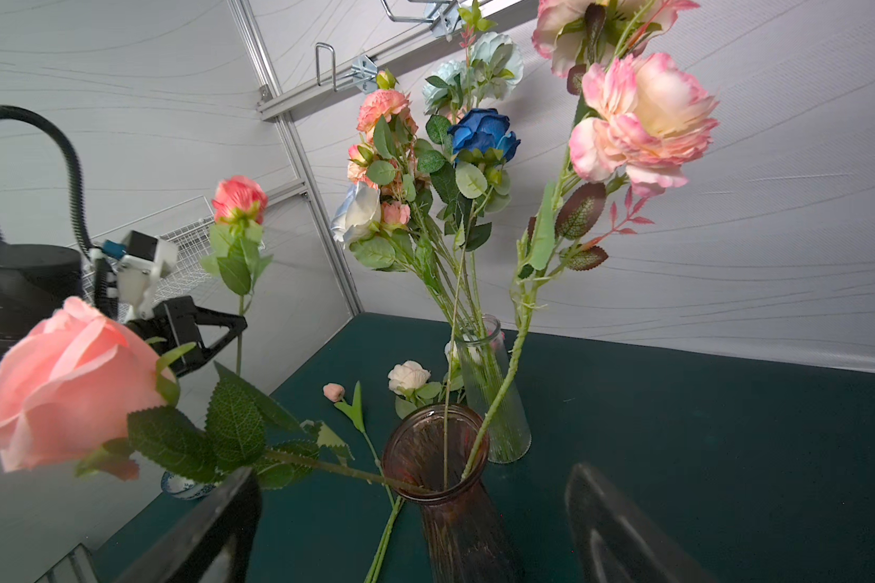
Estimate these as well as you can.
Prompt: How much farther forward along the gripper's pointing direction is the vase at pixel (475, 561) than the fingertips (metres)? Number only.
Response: 0.133

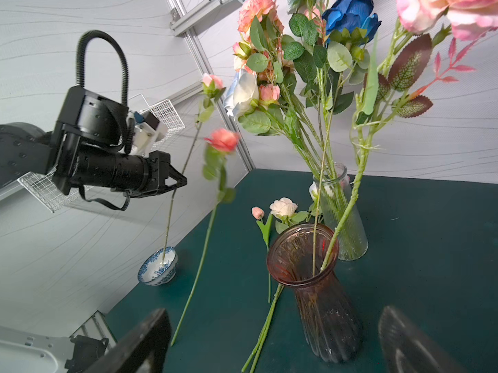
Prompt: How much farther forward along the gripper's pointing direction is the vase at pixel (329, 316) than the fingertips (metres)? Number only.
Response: 0.161

